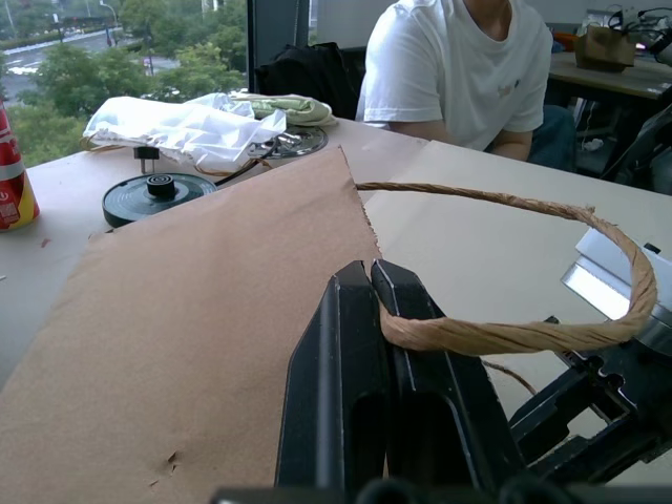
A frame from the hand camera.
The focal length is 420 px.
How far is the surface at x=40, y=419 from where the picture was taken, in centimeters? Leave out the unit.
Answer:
11.9
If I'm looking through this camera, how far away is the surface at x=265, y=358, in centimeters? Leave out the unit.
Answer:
11.0
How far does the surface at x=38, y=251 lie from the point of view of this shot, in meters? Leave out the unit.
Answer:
0.370
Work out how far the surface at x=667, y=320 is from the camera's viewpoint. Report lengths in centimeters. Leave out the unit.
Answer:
14.7
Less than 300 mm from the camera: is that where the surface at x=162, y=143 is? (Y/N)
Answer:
N.
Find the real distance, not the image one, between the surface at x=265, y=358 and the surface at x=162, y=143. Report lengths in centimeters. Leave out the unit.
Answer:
47.9
